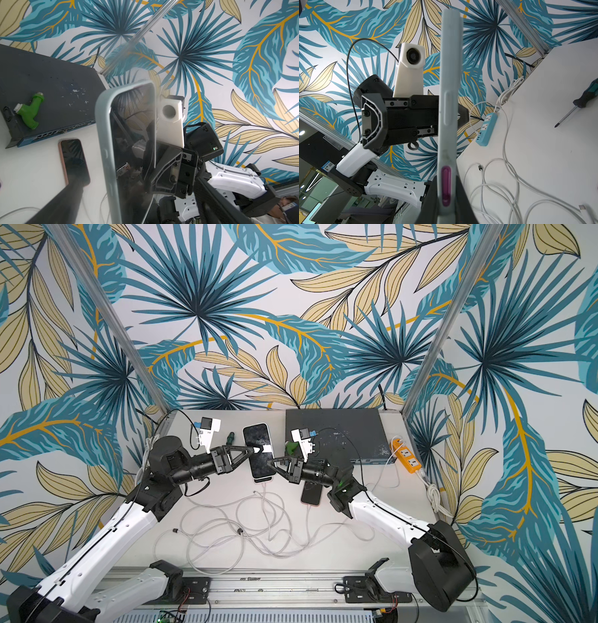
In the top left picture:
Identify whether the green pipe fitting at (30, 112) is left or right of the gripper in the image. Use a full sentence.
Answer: With respect to the fingers, the green pipe fitting at (30, 112) is located on the left.
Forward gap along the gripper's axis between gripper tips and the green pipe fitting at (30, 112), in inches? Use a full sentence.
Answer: Along where the gripper points, the separation between its tips and the green pipe fitting at (30, 112) is 8.6 inches.
